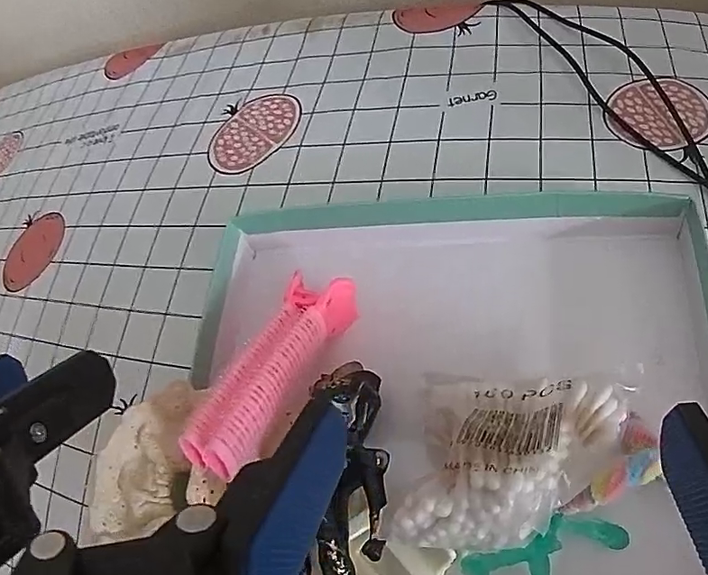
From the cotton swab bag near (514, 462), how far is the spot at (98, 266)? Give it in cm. I'd say 29.9cm.
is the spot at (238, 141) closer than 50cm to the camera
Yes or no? Yes.
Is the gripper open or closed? It is open.
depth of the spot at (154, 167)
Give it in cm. It's about 37.7cm away.
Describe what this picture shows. An open gripper is held over a shallow box with a green rim containing assorted small items, on a white grid-patterned surface decorated with pomegranates.
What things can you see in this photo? A shallow box, a pink hair roller clip, a bag of cotton swabs, a dark figurine, a green plastic item, a pastel multicoloured item, a lumpy cream-coloured object and a black cable.
